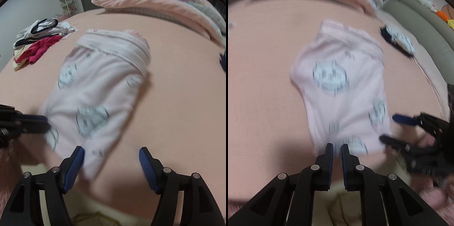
### How far away does the peach bed at <251, 104> sit from the point where this was shot? (Unit: millimeters) A rough figure will do.
The depth of the peach bed at <251, 104> is 106 millimetres.

### Is the pink bed at <251, 86> located more distant from the camera compared to the surface at <284, 69>?
no

### What's the distance to the surface at <305, 86> from the camera position? (Unit: millimeters) A rough figure will do.
Looking through the camera, the surface at <305, 86> is about 130 millimetres away.

### Who is nearer to the camera, the surface at <403, 67> or the pale pink printed garment at <343, 90>?
Depth-wise, of the surface at <403, 67> and the pale pink printed garment at <343, 90>, the nearer is the pale pink printed garment at <343, 90>.

